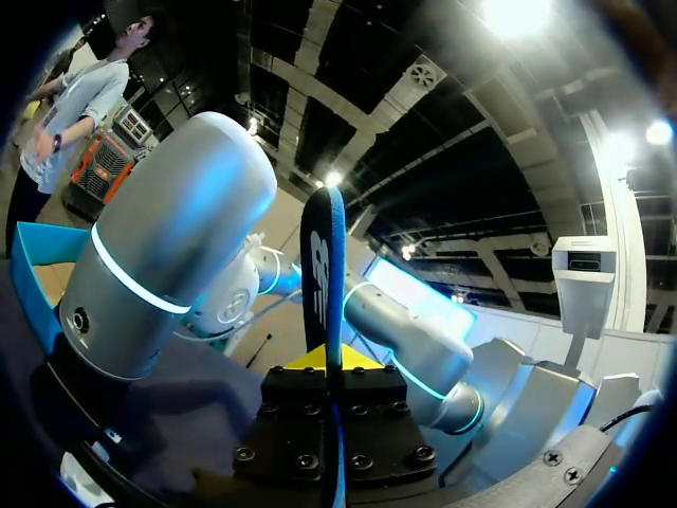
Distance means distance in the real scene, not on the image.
<question>need distance pixel (253,82) to pixel (149,225)</question>
<answer>approx. 9.18 metres</answer>
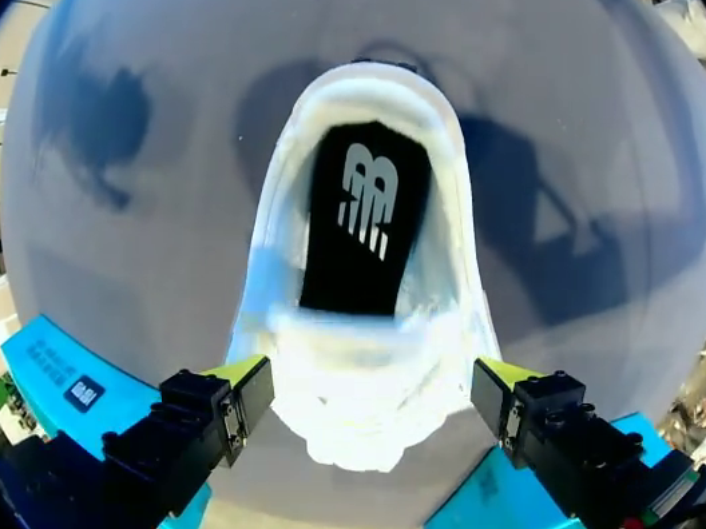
<question>need distance pixel (250,215) to pixel (190,293)</question>
<answer>approx. 0.09 metres</answer>
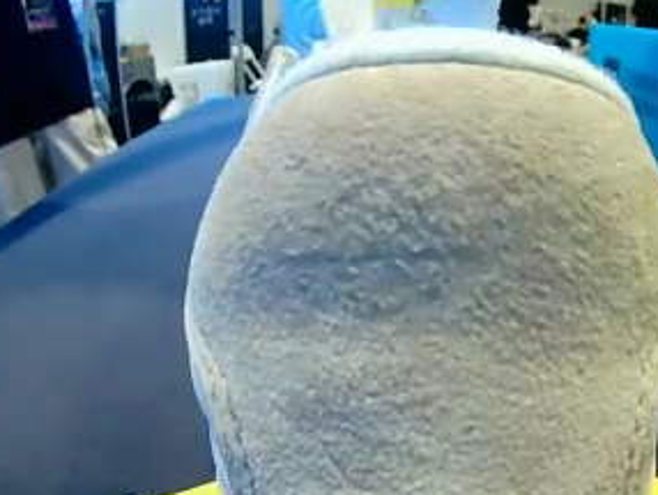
<question>need distance pixel (192,427) to pixel (486,272)</question>
<answer>approx. 0.15 metres</answer>
